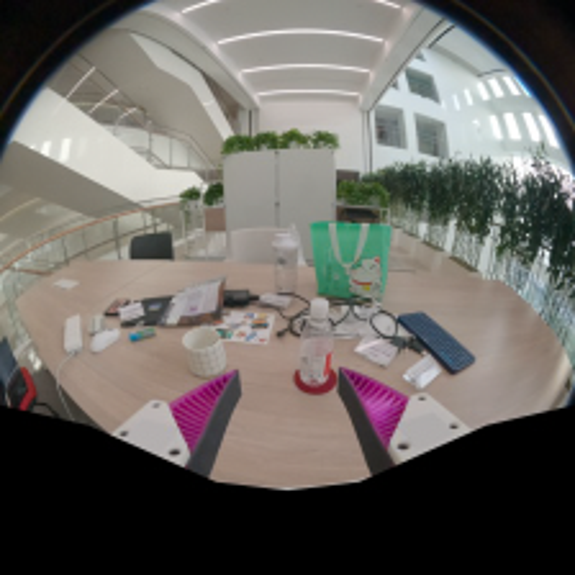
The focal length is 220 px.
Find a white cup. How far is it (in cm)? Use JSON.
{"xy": [206, 355], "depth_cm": 39.6}
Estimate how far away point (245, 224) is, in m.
2.955
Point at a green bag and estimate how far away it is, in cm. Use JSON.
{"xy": [350, 260], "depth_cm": 68.2}
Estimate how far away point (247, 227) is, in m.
2.967
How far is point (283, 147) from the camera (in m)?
2.592
